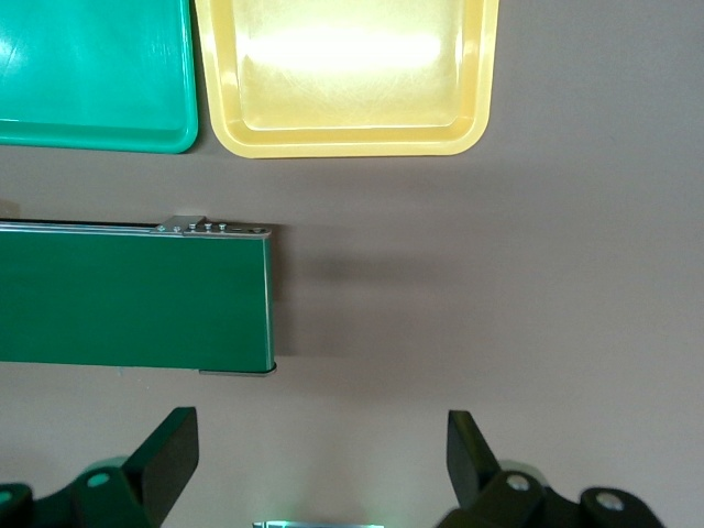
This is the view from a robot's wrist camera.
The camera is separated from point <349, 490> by 0.610 metres.
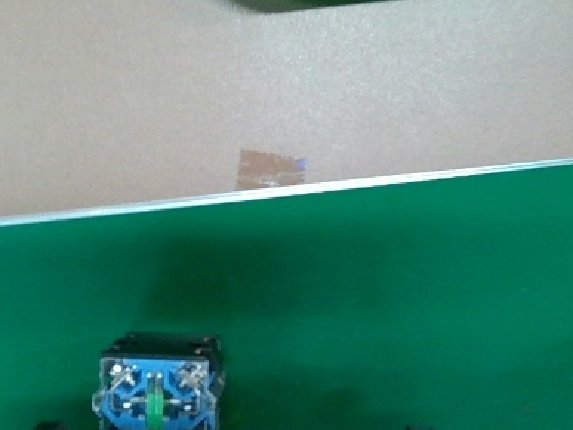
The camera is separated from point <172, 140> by 0.254 metres.
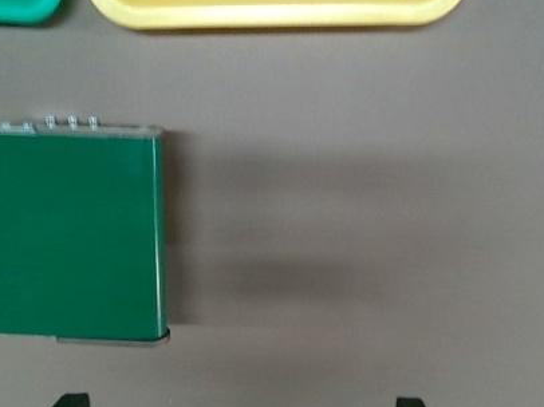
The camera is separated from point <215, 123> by 0.407 metres.
